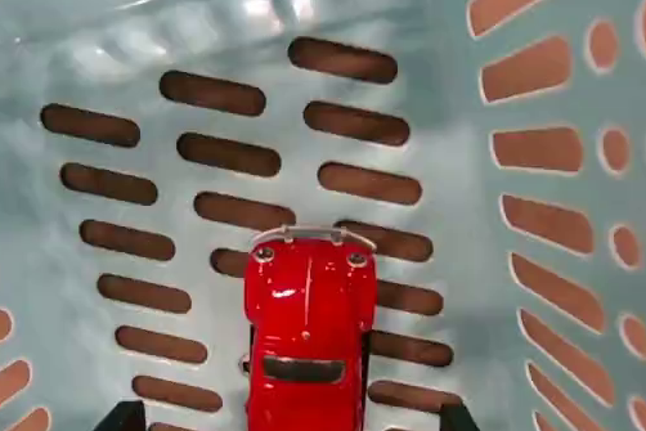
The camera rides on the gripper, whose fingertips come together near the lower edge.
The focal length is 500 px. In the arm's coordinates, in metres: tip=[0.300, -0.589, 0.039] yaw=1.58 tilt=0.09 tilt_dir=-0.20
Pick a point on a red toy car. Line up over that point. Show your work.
Red toy car: at (309, 372)
Going straight down, the gripper lands at: (296, 410)
Gap right in the picture ≈ 0.004 m
Gap up in the picture ≈ 0.014 m
Picture right, in the arm's axes = (cos(yaw), sin(yaw)) = (cos(1.58), sin(1.58)) = (-0.009, 1.000)
Picture up, in the arm's axes = (-sin(yaw), cos(yaw)) = (-1.000, -0.009)
Move = gap right × picture right + gap up × picture up = 0.004 × (-0.009, 1.000) + 0.014 × (-1.000, -0.009) = (-0.014, 0.004) m
Goal = tip + move = (0.300, -0.589) + (-0.014, 0.004) = (0.286, -0.585) m
Length of the move = √((-0.014)² + 0.004²) = 0.015 m
Lined up already (within 0.02 m)? 0.015 < 0.02, so yes
